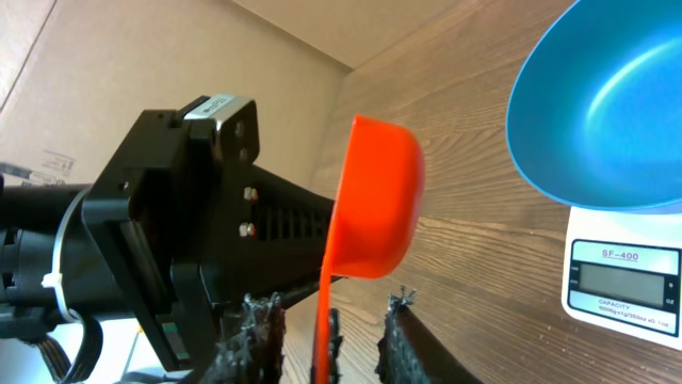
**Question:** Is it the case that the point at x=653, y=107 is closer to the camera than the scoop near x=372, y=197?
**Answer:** no

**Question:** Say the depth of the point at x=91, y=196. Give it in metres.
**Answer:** The depth is 0.095 metres.

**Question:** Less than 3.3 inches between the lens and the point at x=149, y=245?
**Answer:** no

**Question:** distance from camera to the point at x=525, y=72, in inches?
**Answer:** Roughly 10.8 inches.

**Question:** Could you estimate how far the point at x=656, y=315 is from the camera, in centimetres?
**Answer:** Roughly 22.6 centimetres.

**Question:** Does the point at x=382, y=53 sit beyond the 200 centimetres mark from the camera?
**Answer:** no

